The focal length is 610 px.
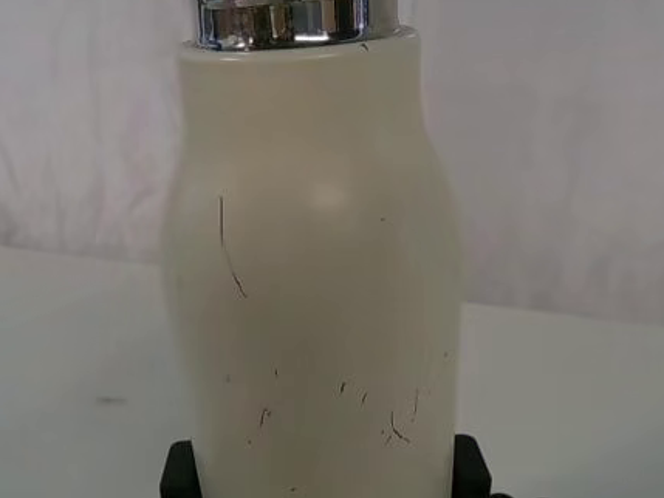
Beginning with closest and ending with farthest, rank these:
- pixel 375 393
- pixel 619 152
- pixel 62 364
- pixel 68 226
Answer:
pixel 375 393, pixel 62 364, pixel 619 152, pixel 68 226

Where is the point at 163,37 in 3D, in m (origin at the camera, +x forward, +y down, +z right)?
(0.487, -0.170, -0.136)

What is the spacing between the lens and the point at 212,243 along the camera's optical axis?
0.378 feet

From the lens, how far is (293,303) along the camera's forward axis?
0.12m

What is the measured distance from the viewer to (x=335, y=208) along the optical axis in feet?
0.36

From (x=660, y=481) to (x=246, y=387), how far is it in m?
0.25

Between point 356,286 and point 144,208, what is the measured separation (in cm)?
47.9

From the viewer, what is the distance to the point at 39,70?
0.53m

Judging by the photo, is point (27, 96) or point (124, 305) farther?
point (27, 96)

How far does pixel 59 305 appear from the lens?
461 mm

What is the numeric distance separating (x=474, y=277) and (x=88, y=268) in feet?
1.08

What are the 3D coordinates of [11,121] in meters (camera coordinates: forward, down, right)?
(0.564, -0.122, -0.305)

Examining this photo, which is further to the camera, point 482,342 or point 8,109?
point 8,109

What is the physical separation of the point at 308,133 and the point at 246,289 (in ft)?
0.10

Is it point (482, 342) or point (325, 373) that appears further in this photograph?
point (482, 342)

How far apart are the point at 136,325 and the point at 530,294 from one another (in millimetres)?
303

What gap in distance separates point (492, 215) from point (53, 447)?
0.34 meters

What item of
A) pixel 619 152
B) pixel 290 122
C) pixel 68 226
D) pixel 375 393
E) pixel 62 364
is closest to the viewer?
pixel 290 122

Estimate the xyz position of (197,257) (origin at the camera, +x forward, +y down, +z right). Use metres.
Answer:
(0.118, 0.002, -0.026)

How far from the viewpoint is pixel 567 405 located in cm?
34.0

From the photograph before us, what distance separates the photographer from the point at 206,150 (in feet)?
0.38

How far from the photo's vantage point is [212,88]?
0.11 metres

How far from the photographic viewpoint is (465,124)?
44.9 centimetres
